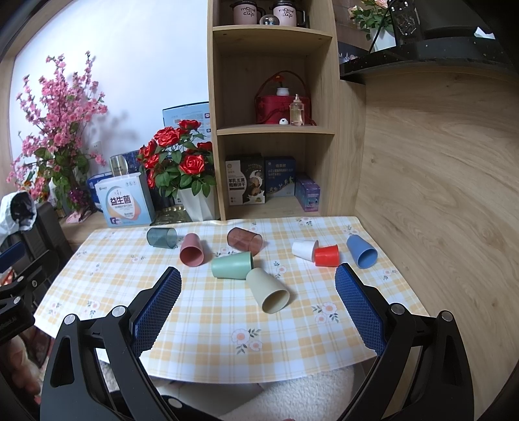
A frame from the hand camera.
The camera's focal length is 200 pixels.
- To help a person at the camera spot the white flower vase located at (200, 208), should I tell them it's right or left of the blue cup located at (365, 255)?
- Left
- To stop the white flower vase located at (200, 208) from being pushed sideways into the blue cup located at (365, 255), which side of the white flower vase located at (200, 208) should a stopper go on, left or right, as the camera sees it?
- Right
